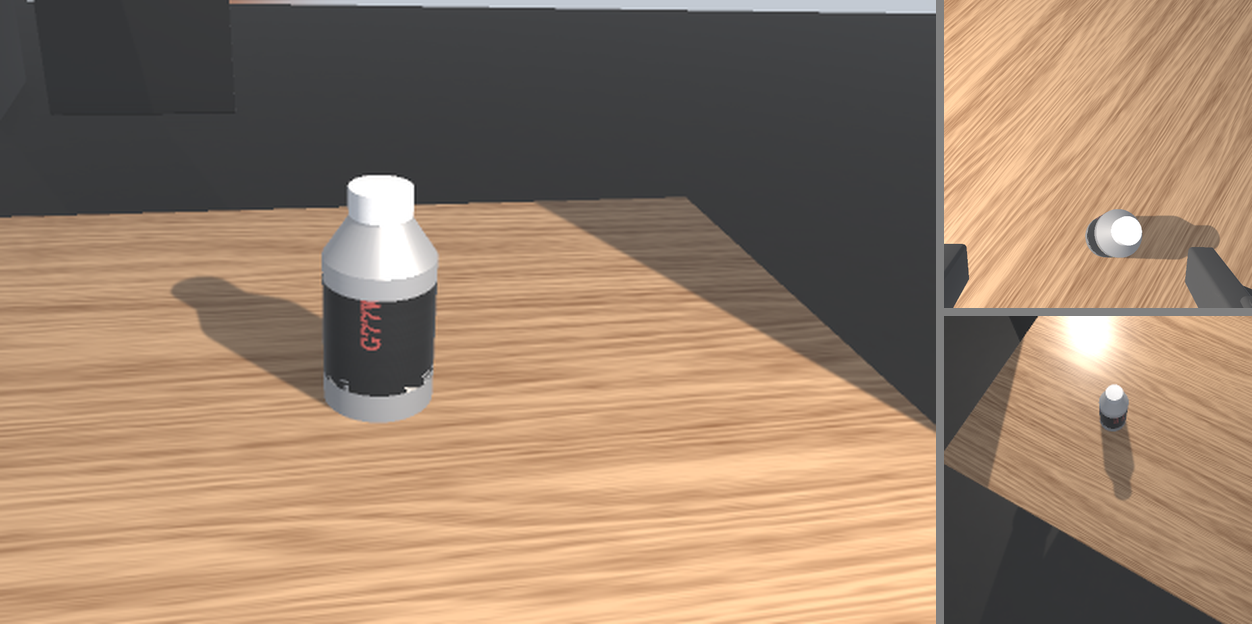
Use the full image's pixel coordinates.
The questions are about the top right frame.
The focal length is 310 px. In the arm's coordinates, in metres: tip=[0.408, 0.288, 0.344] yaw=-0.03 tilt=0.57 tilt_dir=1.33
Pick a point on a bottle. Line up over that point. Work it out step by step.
Bottle: at (1114, 234)
Going straight down, the gripper lands at: (1042, 257)
Error right in the image ≈ 0.069 m
Error up in the image ≈ 0.025 m
Image right, in the arm's axes = (cos(yaw), sin(yaw)) = (cos(-0.03), sin(-0.03)) = (1.000, -0.030)
Image up, in the arm's axes = (-sin(yaw), cos(yaw)) = (0.030, 1.000)
Move = error right × image right + error up × image up = 0.069 × (1.000, -0.030) + 0.025 × (0.030, 1.000) = (0.070, 0.023) m
Goal = tip + move = (0.408, 0.288) + (0.070, 0.023) = (0.478, 0.311) m
Distance to move = √(0.070² + 0.023²) = 0.074 m
Lined up before moving (within 0.02 m)? 0.074 ≥ 0.02, so no
